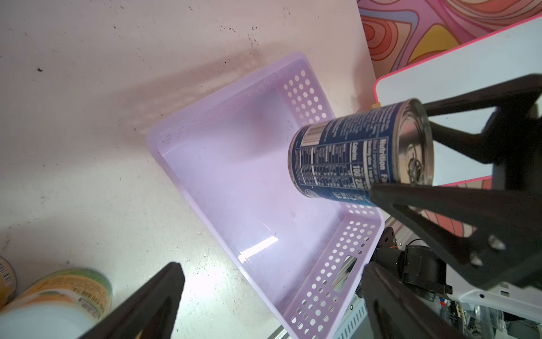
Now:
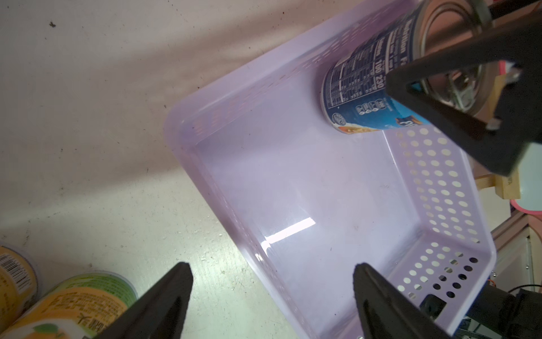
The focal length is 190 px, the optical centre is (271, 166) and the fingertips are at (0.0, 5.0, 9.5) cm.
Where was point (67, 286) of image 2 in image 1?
[51, 277]
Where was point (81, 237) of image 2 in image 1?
[60, 238]
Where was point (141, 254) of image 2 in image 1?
[115, 249]
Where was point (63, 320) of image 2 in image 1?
[61, 289]
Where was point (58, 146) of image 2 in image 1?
[43, 161]
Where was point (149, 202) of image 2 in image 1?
[122, 205]
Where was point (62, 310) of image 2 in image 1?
[57, 285]
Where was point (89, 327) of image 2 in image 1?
[82, 294]
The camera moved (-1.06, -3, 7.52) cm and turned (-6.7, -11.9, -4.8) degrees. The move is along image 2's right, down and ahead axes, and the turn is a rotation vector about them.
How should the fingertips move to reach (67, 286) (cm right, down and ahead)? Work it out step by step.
Same point in image 1: (51, 277)
Lens distortion: small
Corrected for the turn = (51, 277) rotated by (6.7, 11.9, 4.8) degrees = (128, 220)
Parallax in y = 220 - 286 = -66 px
Pixels from centre = 220 - 166 = 54 px
Depth = (focal length * move down - pixels from centre * move ahead) / parallax = (190 * (-3) - 54 * 7.52) / (-66) = (-570 - 406.08) / (-66) = -976.08 / (-66) = 14.8 cm
Right of the camera: about -16.0 cm
Down from the camera: about 8.8 cm
From the fingertips = (right, down, depth) - fingertips = (-16.0, 8.8, 14.8) - (0.0, 5.0, 9.5) = (-16.0, 3.8, 5.3) cm
Between the fingers? no
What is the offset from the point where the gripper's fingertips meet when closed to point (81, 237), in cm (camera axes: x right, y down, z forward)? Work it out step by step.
Same point in image 1: (60, 238)
Lens distortion: small
Corrected for the turn = (60, 238) rotated by (6.7, 11.9, 4.8) degrees = (133, 191)
Parallax in x = 133 - 81 = 52 px
Pixels from centre = 133 - 271 = -138 px
Depth = (focal length * move right - pixels from centre * move ahead) / parallax = (190 * (-1.06) - (-138) * 7.52) / 52 = (-201.4 - (-1037.76)) / 52 = 836.36 / 52 = 16.1 cm
Right of the camera: about -16.2 cm
Down from the camera: about 5.7 cm
From the fingertips = (right, down, depth) - fingertips = (-16.2, 5.7, 16.1) - (0.0, 5.0, 9.5) = (-16.2, 0.7, 6.6) cm
Between the fingers? no
